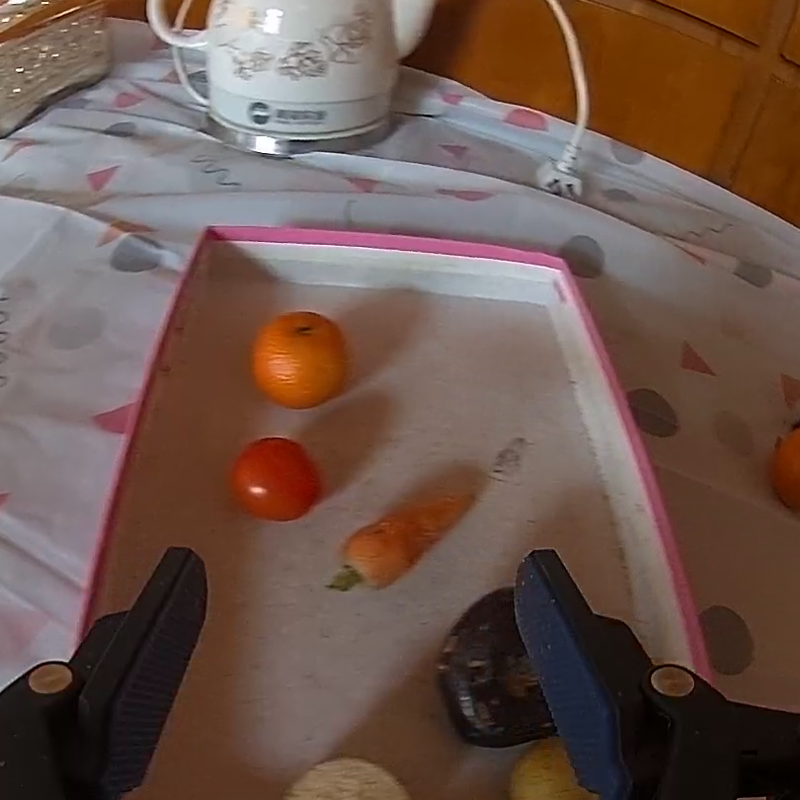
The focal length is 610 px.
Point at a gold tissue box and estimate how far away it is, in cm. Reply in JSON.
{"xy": [9, 59], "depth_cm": 39.1}
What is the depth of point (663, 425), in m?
0.27
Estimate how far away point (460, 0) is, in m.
0.43
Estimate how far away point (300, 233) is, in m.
0.29
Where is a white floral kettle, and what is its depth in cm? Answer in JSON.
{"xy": [305, 37], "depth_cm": 35.0}
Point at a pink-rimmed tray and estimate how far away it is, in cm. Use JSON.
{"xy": [481, 371], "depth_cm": 27.1}
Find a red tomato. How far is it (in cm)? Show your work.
Location: (273, 474)
Edge pixels: (230, 479), (319, 479)
Size in the image = 319 - 230 = 89 px
Actual size ~ 3.0 cm
Depth = focal length * actual size / size in the image = 610 * 3.0 / 89 = 20.6 cm
